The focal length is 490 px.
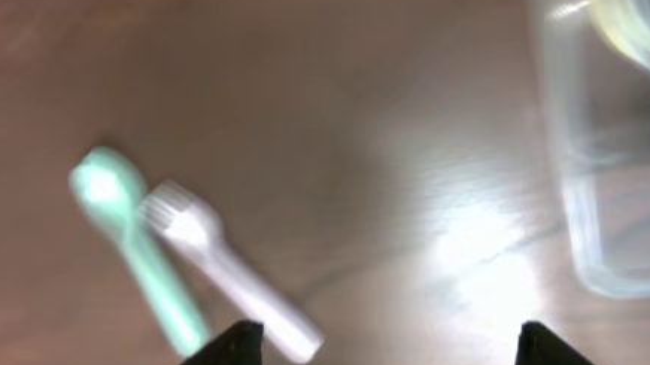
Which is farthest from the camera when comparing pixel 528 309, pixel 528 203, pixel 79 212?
pixel 79 212

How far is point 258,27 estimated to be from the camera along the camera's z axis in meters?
0.28

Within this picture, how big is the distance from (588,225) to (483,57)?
124 millimetres

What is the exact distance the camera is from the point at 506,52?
0.843 feet

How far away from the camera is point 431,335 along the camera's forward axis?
0.34 meters

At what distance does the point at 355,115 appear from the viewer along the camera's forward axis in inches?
11.42

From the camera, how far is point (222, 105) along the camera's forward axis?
30.7 centimetres

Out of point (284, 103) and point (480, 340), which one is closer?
point (284, 103)

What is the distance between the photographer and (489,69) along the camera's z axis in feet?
0.86

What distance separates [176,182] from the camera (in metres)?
0.34

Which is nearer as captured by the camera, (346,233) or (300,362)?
(346,233)

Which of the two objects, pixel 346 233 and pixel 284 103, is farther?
pixel 346 233

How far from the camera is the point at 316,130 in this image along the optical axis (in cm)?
29.9

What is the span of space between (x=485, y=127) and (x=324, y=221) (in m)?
0.12

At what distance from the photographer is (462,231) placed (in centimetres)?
30.2

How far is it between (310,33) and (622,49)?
0.17 meters

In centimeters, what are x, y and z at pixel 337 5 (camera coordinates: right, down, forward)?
(0.7, -9.9, 26.9)

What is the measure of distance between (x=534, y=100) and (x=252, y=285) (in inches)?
8.94

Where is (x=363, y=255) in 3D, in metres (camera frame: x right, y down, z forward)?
(0.026, 0.049, 0.325)

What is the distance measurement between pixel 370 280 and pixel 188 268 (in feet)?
0.43

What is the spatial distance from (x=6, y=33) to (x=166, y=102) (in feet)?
0.35

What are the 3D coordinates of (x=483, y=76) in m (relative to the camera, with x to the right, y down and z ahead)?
(0.090, -0.060, 0.264)

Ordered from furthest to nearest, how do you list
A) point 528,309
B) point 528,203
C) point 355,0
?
point 528,309 → point 528,203 → point 355,0
